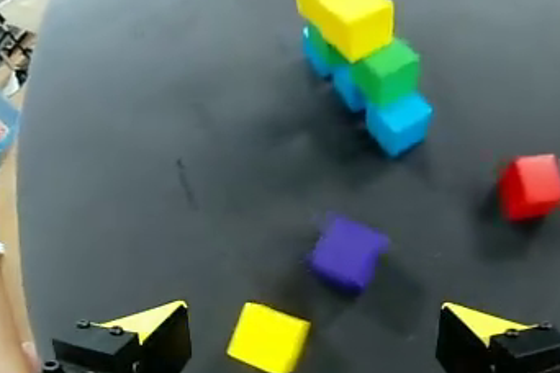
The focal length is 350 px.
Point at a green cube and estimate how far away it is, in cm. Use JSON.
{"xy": [385, 76], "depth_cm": 18.2}
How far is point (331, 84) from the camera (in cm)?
25.8
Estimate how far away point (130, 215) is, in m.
0.23
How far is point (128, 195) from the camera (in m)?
0.24
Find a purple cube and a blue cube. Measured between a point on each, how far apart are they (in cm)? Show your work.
Purple cube: at (349, 247), depth ≈ 17.6 cm
Blue cube: at (400, 125), depth ≈ 19.9 cm
Gap in the image plane ≈ 7.6 cm
Depth gap = 19.9 − 17.6 = 2.3 cm
Total distance = √(gap in the image plane² + depth gap²) = √(7.6² + 2.3²) = 7.9 cm
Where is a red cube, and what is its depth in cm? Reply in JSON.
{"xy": [534, 190], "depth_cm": 17.3}
